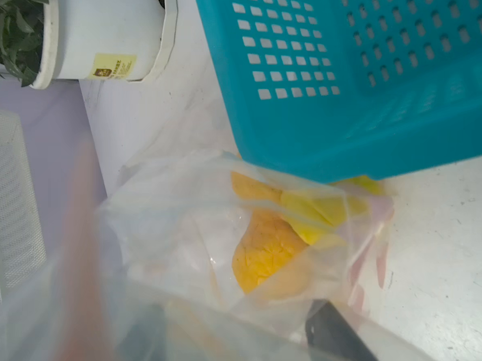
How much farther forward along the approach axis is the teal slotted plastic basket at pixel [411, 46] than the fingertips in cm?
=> 13.1 centimeters
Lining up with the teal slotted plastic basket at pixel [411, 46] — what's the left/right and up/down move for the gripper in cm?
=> 11.3 centimeters to the right, 7.0 centimeters up
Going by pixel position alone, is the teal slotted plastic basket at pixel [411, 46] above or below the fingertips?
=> above
